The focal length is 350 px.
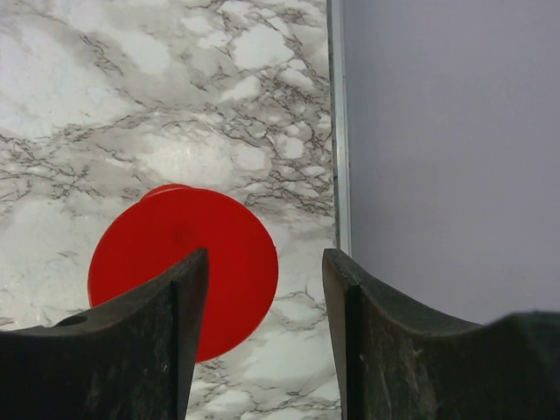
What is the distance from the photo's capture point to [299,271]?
355mm

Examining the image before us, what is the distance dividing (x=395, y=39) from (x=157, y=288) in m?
0.312

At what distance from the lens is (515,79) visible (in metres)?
0.214

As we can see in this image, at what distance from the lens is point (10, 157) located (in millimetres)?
267

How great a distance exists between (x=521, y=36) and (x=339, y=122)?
0.173m

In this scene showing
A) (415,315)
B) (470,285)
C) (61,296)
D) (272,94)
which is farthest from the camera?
(272,94)

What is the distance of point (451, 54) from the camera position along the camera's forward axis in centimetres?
25.9

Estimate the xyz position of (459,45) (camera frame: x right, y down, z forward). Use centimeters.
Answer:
(13.1, -12.2, 25.0)

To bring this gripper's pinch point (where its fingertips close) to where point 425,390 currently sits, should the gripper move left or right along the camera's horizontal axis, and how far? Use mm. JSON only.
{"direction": "right", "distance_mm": 31}

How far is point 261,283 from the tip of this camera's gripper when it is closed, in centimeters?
2.5

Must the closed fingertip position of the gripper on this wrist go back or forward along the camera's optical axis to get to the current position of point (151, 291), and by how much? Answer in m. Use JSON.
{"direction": "back", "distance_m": 0.054}

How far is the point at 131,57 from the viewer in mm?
289

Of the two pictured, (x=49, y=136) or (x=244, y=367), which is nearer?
(x=49, y=136)

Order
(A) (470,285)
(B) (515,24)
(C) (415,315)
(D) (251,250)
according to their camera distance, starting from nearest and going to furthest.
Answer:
(C) (415,315)
(D) (251,250)
(B) (515,24)
(A) (470,285)

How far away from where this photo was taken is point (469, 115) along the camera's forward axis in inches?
9.77

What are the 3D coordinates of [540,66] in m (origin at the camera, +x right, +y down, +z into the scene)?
(0.152, -0.085, 0.200)

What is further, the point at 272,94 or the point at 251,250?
the point at 272,94

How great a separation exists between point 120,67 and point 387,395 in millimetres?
311

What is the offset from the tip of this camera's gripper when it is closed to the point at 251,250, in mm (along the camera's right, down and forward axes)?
(-7, 0, 15)

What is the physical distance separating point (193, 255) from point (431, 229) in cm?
22.8

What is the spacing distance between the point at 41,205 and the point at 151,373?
25.9cm

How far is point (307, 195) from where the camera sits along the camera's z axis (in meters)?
0.351

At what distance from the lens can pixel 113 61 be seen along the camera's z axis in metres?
0.284

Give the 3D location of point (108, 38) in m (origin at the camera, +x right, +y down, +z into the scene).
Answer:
(-0.144, -0.143, 0.282)

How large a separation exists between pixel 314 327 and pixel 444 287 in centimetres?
14.4

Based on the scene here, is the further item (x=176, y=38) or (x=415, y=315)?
(x=176, y=38)

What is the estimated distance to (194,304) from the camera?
0.403 feet
